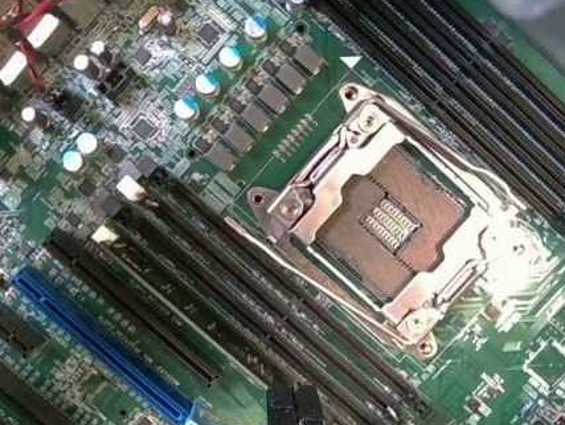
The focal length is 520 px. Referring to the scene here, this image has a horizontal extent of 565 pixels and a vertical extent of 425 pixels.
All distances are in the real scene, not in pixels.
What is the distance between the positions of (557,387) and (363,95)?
0.15m

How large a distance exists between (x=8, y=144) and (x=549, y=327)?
23.7cm

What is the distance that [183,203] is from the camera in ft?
0.69

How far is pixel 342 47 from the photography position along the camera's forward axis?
21.6 cm

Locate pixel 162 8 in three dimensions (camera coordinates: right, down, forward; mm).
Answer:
(-48, -81, 212)

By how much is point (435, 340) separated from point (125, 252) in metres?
0.13

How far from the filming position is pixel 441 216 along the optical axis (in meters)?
0.22

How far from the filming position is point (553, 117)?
21.6 cm

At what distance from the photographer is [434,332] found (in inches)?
8.59

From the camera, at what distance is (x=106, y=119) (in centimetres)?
21.2

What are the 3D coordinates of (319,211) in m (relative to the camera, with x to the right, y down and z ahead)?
(0.014, 0.000, 0.206)

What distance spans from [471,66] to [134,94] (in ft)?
0.44

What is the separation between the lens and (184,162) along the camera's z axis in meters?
0.21

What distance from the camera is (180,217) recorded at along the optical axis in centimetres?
20.9

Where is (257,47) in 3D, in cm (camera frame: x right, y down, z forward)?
(-1.0, -6.6, 21.4)

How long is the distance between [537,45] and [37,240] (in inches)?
8.56

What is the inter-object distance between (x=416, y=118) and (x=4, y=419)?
0.21 metres

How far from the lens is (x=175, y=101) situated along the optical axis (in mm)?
213
